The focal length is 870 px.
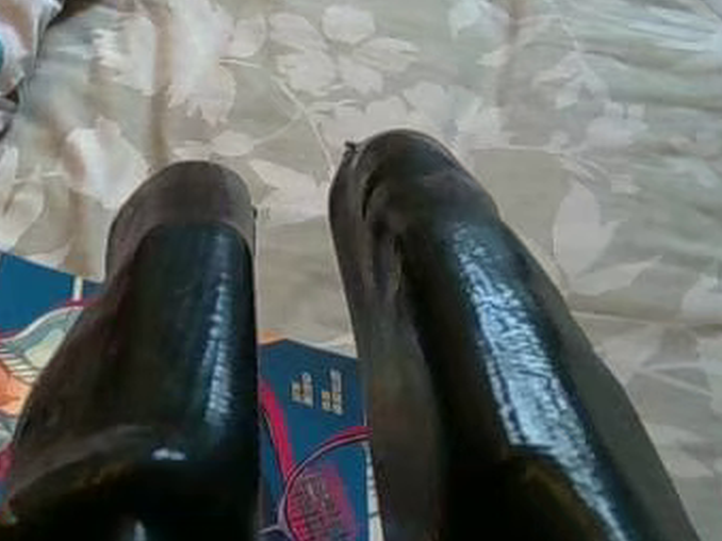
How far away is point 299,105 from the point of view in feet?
1.32

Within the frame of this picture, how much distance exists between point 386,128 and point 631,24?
0.504 ft

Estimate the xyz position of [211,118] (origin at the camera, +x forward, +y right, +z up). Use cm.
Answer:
(39.3, -7.1, 7.1)

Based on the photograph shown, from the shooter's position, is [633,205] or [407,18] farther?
[407,18]

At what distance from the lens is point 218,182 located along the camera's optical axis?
3.85 inches

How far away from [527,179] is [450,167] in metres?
0.29

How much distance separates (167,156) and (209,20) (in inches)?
3.88

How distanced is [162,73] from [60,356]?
13.57 inches

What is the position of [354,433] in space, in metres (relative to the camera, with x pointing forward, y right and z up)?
(0.284, -0.003, -0.055)

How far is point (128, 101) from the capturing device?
0.39 metres

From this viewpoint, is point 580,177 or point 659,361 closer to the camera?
point 659,361

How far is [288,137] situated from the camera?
0.39m

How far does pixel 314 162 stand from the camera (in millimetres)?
380

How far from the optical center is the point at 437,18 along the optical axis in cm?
44.9

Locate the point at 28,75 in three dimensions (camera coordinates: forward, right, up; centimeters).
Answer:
(38.8, -15.8, 9.2)

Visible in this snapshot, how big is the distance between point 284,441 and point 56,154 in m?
0.18

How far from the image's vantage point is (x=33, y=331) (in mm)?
305

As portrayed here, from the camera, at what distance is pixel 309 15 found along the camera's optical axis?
44.2 centimetres

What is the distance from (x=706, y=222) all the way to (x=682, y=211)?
0.034 ft

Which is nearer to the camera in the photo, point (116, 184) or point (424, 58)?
point (116, 184)

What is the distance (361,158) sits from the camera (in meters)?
0.10
